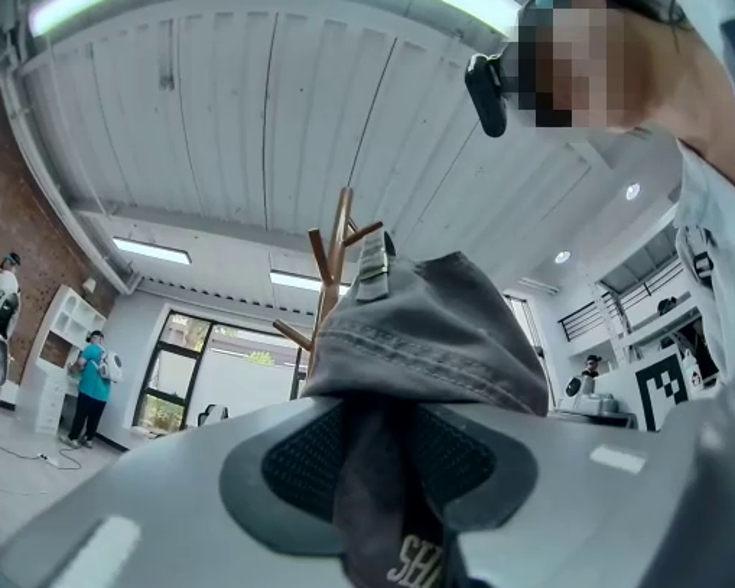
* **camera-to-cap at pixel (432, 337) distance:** 0.1 m.
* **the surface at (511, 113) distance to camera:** 1.1 m.
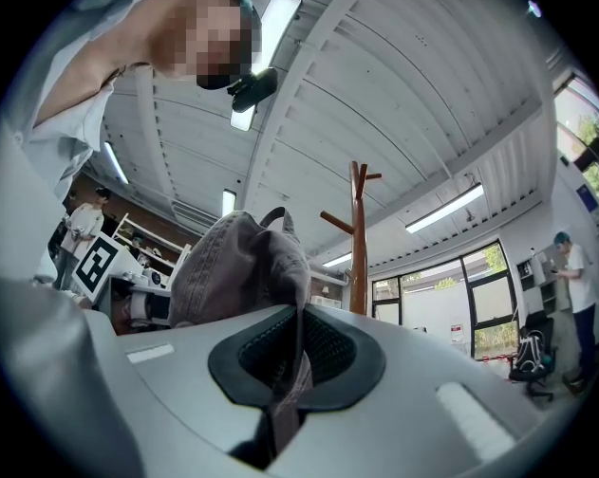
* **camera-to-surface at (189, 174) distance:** 2.1 m.
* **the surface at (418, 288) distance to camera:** 2.9 m.
